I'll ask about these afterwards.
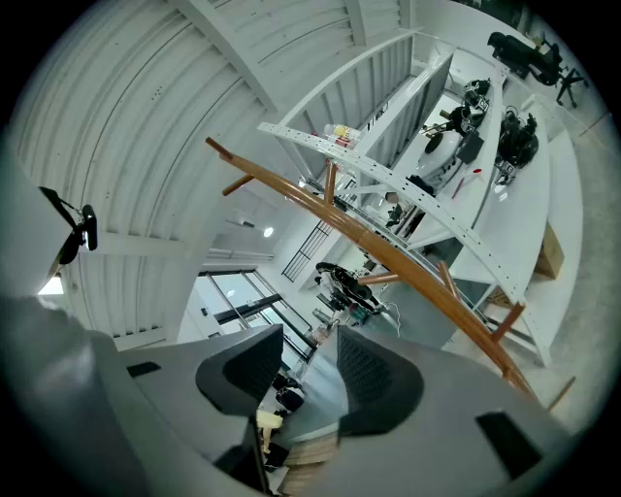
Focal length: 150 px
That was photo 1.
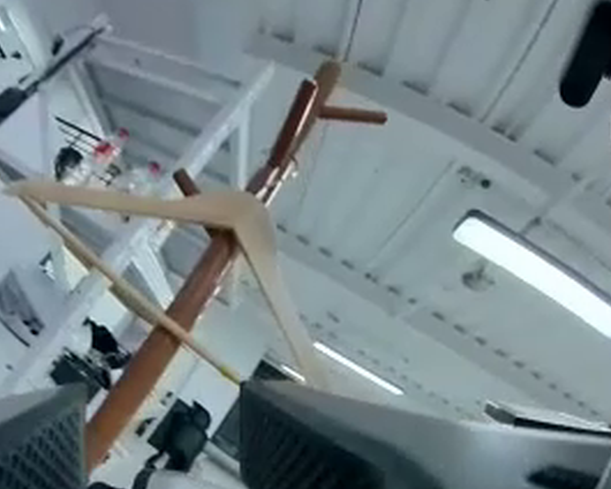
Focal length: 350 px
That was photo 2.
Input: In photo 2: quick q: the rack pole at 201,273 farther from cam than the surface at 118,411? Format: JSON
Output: {"answer": true}
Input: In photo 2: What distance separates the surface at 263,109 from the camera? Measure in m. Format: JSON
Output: {"answer_m": 1.93}
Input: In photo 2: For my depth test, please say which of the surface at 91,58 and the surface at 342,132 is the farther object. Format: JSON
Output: {"answer": "surface at 342,132"}
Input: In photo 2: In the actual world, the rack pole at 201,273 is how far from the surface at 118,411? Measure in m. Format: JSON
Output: {"answer_m": 0.15}
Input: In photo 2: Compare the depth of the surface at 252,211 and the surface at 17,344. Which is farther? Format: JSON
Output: {"answer": "surface at 17,344"}
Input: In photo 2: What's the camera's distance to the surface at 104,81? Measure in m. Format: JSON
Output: {"answer_m": 0.88}
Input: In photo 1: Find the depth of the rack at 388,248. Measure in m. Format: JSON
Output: {"answer_m": 0.20}
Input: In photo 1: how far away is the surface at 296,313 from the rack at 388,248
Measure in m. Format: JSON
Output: {"answer_m": 5.65}
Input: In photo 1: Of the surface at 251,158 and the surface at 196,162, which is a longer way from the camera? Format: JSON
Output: {"answer": "surface at 251,158"}
